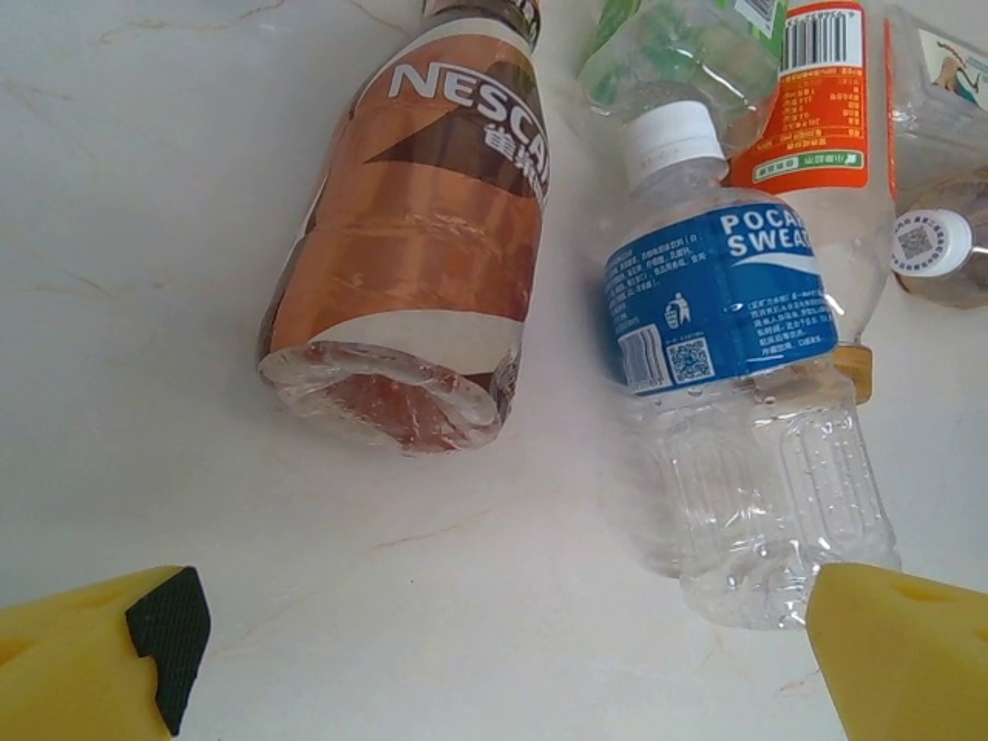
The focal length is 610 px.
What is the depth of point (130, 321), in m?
0.145
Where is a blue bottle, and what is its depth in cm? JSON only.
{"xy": [726, 355], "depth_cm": 16.9}
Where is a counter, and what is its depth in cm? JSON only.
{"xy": [187, 172], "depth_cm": 15.8}
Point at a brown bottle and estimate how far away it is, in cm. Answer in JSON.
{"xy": [419, 232], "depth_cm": 12.0}
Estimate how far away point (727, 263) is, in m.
0.168
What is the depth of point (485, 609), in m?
0.176
